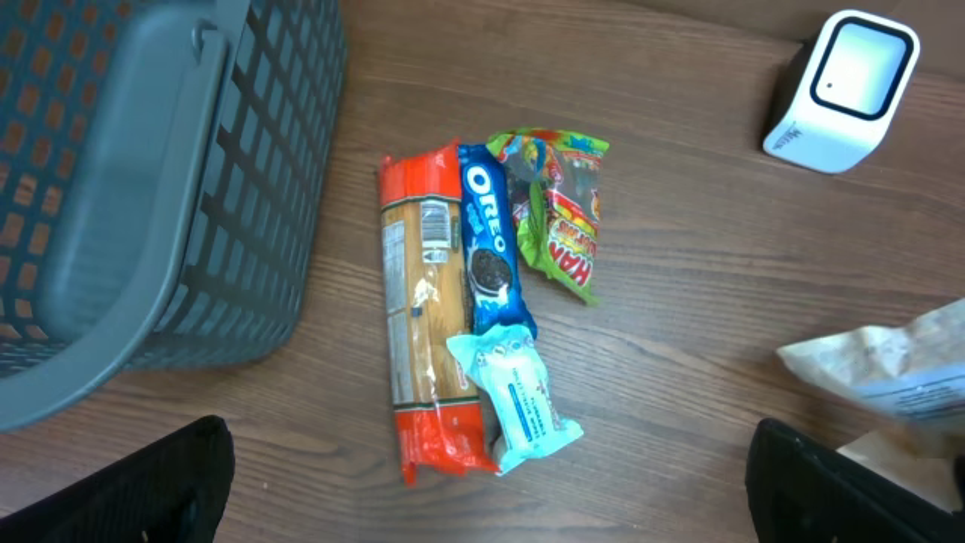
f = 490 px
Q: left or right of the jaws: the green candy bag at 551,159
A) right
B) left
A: A)
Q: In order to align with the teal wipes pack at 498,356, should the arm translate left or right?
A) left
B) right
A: B)
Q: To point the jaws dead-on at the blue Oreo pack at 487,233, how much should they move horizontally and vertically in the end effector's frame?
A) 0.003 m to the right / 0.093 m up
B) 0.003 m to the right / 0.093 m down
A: B)
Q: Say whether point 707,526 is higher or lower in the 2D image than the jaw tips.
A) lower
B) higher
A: A)
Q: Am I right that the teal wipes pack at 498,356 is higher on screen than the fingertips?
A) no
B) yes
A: B)
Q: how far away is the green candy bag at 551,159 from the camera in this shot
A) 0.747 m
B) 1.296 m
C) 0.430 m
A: C)
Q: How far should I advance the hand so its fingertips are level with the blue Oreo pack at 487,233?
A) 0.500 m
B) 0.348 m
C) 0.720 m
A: B)
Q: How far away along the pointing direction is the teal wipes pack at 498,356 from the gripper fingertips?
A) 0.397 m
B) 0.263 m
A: B)
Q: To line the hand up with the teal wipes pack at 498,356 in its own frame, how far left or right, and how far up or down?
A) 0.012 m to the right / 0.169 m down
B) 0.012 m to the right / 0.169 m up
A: A)
